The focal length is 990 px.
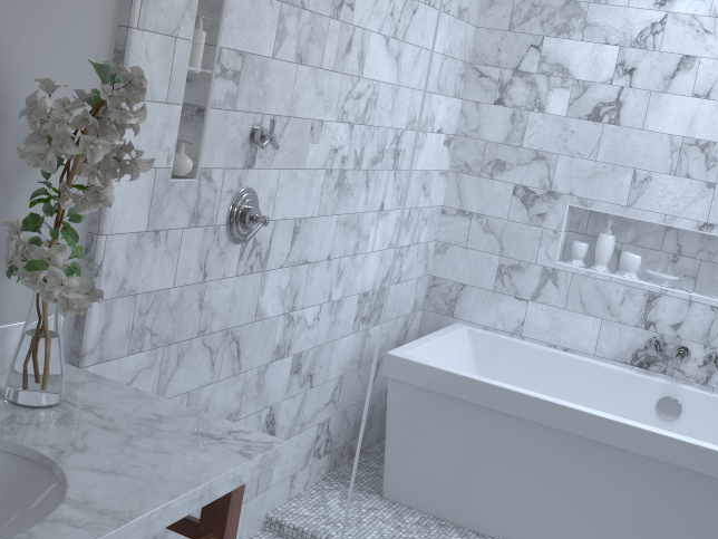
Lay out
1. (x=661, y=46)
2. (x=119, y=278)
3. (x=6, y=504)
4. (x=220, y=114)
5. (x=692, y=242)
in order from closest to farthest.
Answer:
(x=6, y=504), (x=119, y=278), (x=220, y=114), (x=692, y=242), (x=661, y=46)

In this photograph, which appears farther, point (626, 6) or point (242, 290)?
point (626, 6)

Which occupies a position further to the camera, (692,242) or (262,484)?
(692,242)

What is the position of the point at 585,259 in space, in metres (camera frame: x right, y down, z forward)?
(1.36, -0.06, 6.00)

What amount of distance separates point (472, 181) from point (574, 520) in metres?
2.36

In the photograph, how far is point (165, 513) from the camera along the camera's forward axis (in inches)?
65.7

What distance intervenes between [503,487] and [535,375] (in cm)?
97

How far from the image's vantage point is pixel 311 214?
5.43 meters

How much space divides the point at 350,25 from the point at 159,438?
14.2 ft

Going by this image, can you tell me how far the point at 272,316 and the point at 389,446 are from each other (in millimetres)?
910

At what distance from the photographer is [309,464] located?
5262 millimetres

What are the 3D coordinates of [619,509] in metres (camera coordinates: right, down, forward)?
(1.20, 1.11, 4.71)

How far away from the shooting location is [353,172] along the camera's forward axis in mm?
5695

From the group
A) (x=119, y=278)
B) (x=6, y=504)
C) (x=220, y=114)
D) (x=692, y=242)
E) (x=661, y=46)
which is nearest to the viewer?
(x=6, y=504)

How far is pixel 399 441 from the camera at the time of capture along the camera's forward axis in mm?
5191

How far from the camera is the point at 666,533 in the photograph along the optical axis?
464cm

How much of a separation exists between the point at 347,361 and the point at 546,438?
1191 millimetres

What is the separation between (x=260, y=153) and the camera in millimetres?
5358

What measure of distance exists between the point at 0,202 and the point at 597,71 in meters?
4.99

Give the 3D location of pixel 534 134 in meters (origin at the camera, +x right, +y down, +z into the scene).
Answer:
(1.12, -0.86, 6.30)

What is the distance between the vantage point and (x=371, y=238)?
573cm

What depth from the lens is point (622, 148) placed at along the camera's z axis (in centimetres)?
609

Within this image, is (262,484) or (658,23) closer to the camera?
(262,484)
